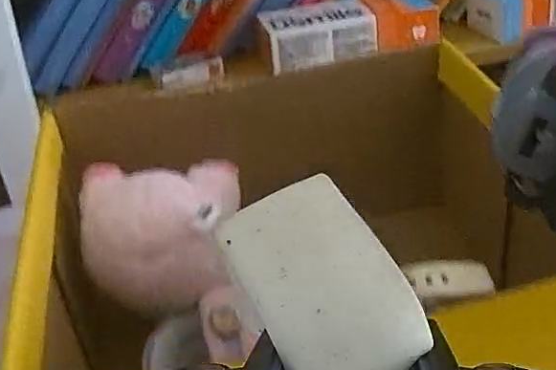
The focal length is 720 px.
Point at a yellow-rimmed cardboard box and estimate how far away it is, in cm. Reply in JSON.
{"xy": [394, 129], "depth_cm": 43.6}
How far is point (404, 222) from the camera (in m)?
0.463
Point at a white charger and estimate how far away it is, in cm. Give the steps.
Location: (342, 315)
Edge pixels: (275, 347), (412, 287)
Size in the image = √((412 − 275)² + (347 − 287)²) = 150 px
True size ≈ 2.7 cm
Depth = focal length × true size ÷ size in the image = 720 × 2.7 ÷ 150 = 13.0 cm
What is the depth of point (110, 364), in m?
0.362
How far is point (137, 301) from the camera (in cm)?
32.2
